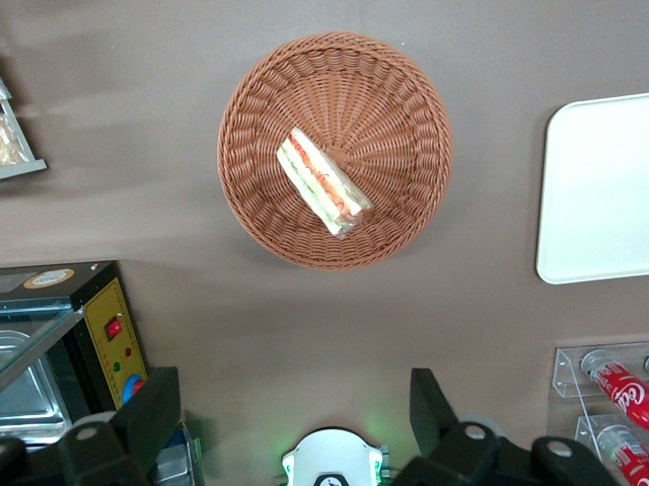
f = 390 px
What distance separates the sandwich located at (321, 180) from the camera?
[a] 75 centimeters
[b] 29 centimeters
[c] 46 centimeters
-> [c] 46 centimeters
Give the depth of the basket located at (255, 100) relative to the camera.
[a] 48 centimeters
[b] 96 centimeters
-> [a] 48 centimeters
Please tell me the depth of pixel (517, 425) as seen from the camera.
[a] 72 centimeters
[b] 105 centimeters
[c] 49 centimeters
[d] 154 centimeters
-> [a] 72 centimeters
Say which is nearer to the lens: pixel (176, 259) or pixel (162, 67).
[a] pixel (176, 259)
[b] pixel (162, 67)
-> [b] pixel (162, 67)
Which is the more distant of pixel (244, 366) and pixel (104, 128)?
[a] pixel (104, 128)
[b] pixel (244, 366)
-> [b] pixel (244, 366)
